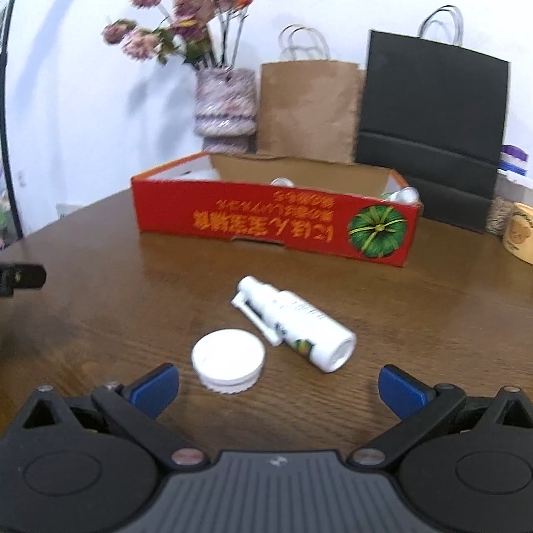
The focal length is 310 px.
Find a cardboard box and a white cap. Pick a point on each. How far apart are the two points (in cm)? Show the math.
Cardboard box: at (335, 210), depth ≈ 29.5 cm
White cap: at (229, 358), depth ≈ 17.3 cm
Difference across the image ≈ 14.6 cm
Depth difference = 29.5 - 17.3 = 12.2 cm
Total distance = √(difference across the image² + depth difference²) = √(14.6² + 12.2²) = 19.0 cm
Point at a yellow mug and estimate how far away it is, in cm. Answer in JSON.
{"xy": [532, 235], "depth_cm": 35.2}
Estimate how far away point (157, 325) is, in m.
0.218
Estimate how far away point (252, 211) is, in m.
0.315
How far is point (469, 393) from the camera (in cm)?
17.2
